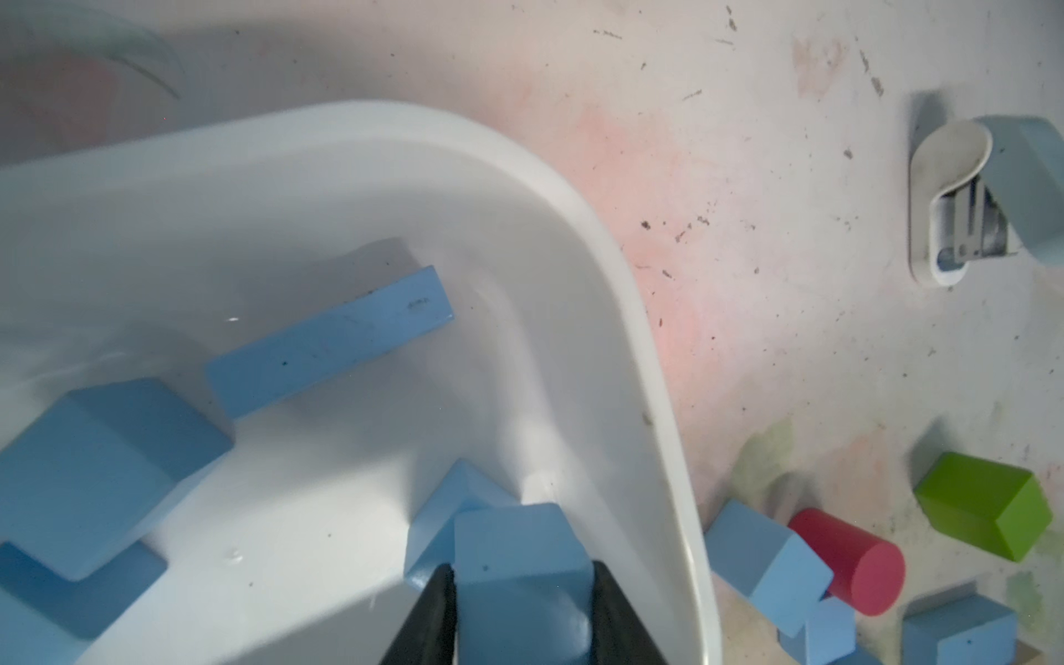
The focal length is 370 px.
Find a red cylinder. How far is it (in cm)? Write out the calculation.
Pixel: (847, 562)
Endpoints: (828, 593), (859, 528)
Span in the image = sqrt((859 - 828)^2 + (593 - 528)^2) = 72 px
Real span: about 2.8 cm
Distance from the camera = focal length * real span / span in the image = 370 * 2.8 / 72 = 14.4 cm
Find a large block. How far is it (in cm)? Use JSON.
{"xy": [97, 461], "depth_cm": 8.4}
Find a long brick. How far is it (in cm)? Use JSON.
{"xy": [329, 339], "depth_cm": 9.5}
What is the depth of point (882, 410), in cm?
18.3
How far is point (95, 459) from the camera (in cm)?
8.4
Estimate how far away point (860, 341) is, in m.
0.176
